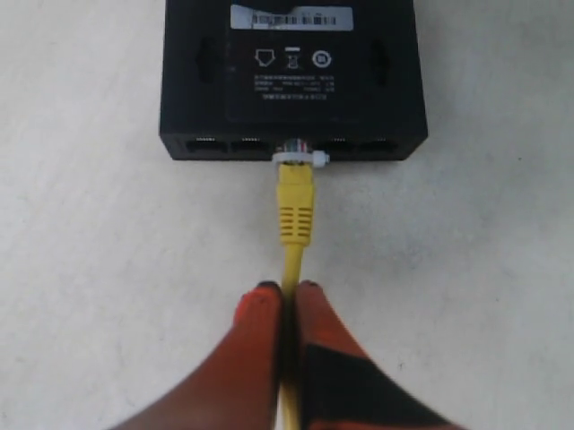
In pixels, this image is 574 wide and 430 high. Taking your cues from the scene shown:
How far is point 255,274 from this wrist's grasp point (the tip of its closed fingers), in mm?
34

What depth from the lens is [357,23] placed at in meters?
0.147

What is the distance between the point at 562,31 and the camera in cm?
17.7

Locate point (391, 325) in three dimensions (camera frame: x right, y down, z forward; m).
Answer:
(0.036, 0.044, 0.150)

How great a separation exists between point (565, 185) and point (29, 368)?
19.4cm

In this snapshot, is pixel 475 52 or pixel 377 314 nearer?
pixel 377 314

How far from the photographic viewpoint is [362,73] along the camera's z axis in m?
0.143

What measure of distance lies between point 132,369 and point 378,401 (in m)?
0.102

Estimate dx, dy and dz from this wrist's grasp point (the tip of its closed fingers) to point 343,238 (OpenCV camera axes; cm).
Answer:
(1.9, -1.6, 3.6)

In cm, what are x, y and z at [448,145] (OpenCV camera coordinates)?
(6.1, -1.8, 16.4)

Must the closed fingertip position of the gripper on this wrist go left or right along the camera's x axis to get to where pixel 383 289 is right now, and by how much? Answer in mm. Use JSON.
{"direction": "right", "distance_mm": 32}

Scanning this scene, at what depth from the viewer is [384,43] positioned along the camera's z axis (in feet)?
0.479

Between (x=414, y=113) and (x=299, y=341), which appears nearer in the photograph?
(x=299, y=341)

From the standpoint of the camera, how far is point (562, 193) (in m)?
0.163

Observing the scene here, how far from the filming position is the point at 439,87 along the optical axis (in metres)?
0.169

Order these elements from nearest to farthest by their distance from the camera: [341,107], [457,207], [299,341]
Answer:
[299,341]
[341,107]
[457,207]

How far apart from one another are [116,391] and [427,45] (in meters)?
0.165

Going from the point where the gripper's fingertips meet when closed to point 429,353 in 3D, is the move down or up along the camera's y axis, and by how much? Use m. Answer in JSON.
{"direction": "down", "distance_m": 0.021}

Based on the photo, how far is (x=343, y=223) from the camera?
0.156m

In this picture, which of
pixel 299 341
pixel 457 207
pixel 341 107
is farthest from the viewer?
pixel 457 207

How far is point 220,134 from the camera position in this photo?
0.136 metres

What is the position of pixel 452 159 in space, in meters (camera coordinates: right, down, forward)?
(0.062, -0.013, 0.163)

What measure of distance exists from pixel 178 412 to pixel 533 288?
5.46 inches

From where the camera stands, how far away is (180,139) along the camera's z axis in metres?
0.139

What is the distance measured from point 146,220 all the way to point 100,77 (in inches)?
2.20

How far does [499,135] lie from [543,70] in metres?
0.034

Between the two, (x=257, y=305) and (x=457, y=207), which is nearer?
(x=257, y=305)
